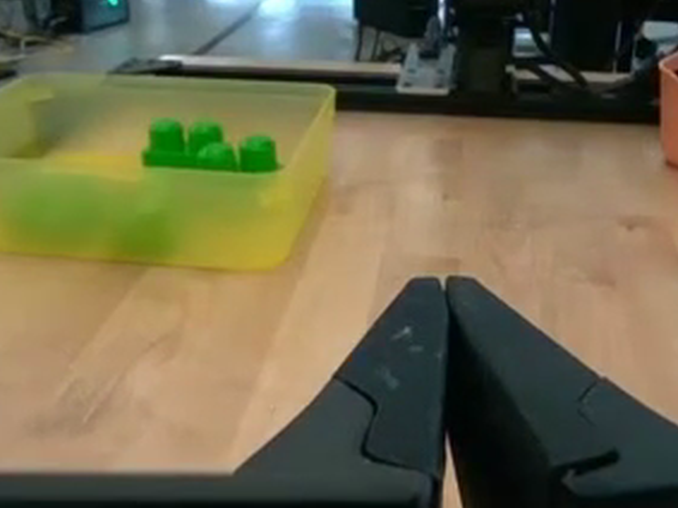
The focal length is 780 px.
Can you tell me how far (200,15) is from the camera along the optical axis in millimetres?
4423

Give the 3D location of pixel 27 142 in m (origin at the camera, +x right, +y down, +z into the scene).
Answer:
(-0.245, -0.089, 0.617)

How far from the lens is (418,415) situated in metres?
0.069

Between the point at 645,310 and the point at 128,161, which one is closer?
the point at 645,310

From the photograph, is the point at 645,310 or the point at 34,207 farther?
the point at 34,207

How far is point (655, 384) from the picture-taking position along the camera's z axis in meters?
0.373

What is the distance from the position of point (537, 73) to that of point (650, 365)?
0.447 m

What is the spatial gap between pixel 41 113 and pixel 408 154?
29.9 cm

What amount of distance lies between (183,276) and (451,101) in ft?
1.171

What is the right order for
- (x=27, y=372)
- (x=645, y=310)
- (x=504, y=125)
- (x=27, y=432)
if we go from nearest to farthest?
(x=27, y=432) → (x=27, y=372) → (x=645, y=310) → (x=504, y=125)

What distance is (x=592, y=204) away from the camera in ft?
1.809

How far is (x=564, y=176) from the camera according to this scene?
596 millimetres

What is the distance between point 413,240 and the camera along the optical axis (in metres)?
0.507

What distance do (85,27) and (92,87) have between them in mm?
4347

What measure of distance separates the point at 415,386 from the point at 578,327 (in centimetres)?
36.5

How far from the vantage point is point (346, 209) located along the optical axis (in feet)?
1.801

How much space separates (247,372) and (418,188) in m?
0.245

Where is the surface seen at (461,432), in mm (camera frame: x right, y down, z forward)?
(14, 20, 91)

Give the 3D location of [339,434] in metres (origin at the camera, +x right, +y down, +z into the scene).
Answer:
(0.000, 0.015, 0.066)

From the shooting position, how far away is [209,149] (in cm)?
56.8

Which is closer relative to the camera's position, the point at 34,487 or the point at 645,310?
the point at 34,487

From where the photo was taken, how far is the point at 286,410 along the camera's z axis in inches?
14.32

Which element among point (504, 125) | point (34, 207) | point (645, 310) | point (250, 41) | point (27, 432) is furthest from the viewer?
point (250, 41)
